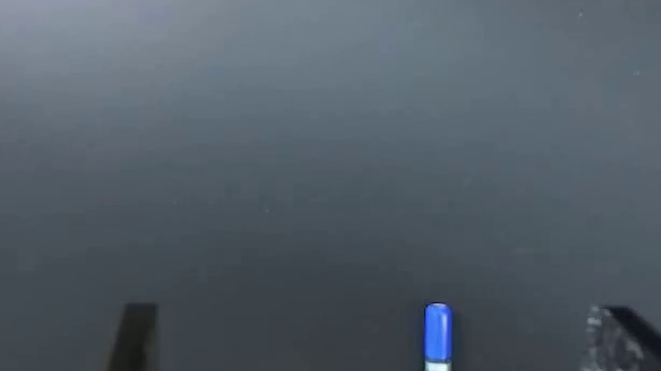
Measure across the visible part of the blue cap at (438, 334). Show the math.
Actual size ≈ 4.0 cm
Endpoints: (438, 303), (438, 360)
Size in the image = 360 - 303 = 57 px
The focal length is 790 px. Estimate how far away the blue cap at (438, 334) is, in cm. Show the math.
Depth = focal length · actual size / size in the image = 790 · 4.0 / 57 = 55.4 cm
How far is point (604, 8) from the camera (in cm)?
50.9
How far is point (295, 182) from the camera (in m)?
0.568
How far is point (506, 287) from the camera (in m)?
0.548
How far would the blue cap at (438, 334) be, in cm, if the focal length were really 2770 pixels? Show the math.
Depth = focal length · actual size / size in the image = 2770 · 4.0 / 57 = 194.4 cm
